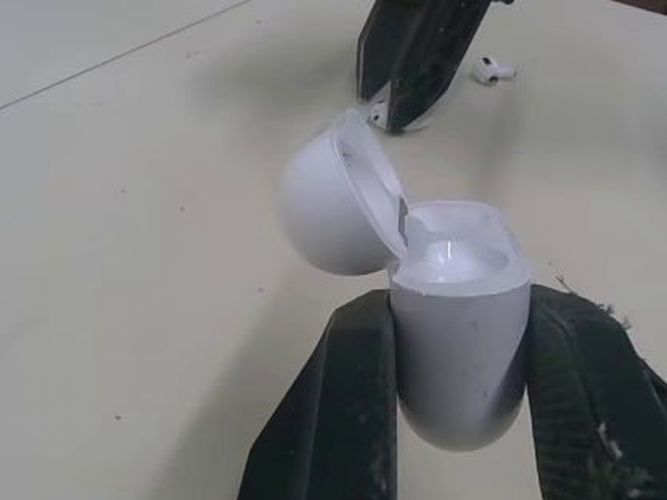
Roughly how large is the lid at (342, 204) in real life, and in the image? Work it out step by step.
Real size ≈ 2.1 cm
Opposite edges: (307, 144), (380, 269)
Size in pixels = √((380 − 307)² + (269 − 144)²) = 145 px
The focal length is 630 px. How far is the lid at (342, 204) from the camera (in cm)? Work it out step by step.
Depth = focal length × real size / size in pixels = 630 × 2.1 / 145 = 9.1 cm
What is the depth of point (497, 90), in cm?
38.1
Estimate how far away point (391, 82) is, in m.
0.288
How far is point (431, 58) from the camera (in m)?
0.280
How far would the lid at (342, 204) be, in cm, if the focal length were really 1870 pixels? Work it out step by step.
Depth = focal length × real size / size in pixels = 1870 × 2.1 / 145 = 27.1 cm
